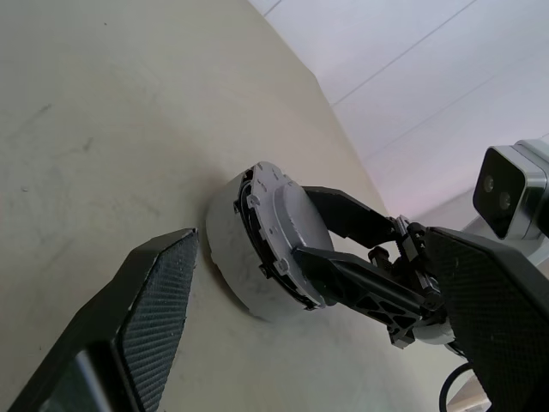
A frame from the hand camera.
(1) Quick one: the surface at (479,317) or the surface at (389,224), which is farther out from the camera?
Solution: The surface at (389,224)
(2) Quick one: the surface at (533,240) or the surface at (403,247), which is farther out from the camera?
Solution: The surface at (403,247)
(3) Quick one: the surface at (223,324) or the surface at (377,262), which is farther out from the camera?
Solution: The surface at (377,262)
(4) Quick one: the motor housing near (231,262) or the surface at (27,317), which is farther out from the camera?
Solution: The motor housing near (231,262)
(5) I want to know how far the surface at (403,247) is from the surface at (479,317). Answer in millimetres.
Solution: 148 mm
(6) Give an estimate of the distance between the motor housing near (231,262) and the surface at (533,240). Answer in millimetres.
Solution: 159 mm
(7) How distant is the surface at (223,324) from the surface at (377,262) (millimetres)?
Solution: 118 mm
